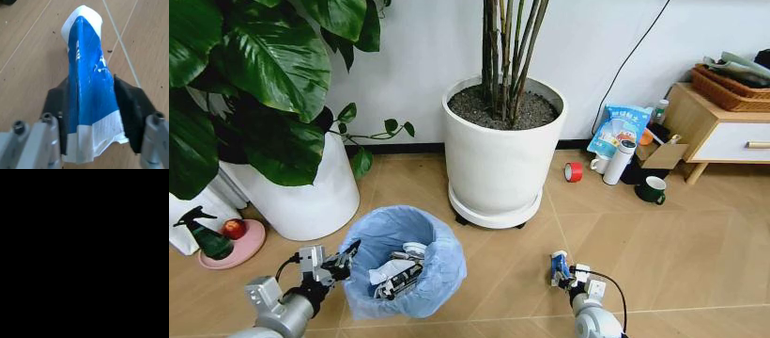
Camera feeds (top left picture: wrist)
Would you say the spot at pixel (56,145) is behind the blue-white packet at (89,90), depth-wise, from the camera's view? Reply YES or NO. NO.
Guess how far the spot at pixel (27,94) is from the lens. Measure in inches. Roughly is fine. 8 in.
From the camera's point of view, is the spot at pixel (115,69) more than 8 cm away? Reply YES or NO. YES.
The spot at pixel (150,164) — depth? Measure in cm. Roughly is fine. 9 cm.
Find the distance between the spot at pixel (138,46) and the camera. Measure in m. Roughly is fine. 0.20 m.
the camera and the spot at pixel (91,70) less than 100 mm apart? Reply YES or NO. NO.
